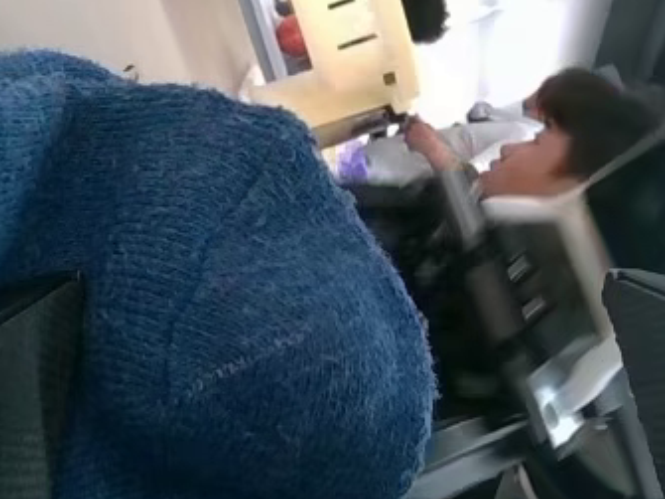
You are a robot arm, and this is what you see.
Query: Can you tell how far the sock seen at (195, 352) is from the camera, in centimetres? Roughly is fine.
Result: ~9 centimetres
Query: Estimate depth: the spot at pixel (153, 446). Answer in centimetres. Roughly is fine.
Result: ~9 centimetres
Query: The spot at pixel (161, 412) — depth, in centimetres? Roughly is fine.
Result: ~9 centimetres
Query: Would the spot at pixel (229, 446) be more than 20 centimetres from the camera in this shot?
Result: No
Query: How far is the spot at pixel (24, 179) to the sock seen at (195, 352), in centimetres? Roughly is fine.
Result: ~3 centimetres
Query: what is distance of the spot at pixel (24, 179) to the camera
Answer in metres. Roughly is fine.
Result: ~0.09 metres
